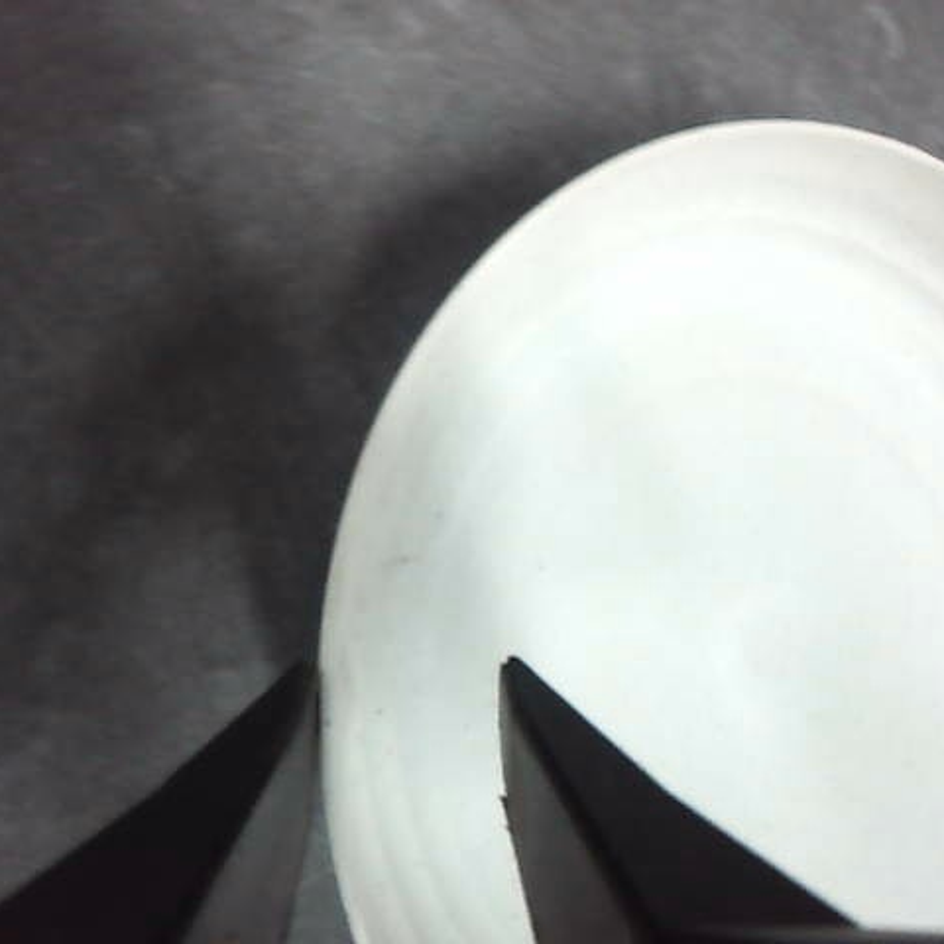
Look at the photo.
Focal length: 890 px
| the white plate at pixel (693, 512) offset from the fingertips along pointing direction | 6.2 centimeters |
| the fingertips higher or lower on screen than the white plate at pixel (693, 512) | lower |
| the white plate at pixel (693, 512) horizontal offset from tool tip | right 5.6 centimeters |
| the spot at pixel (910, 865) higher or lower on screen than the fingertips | lower |
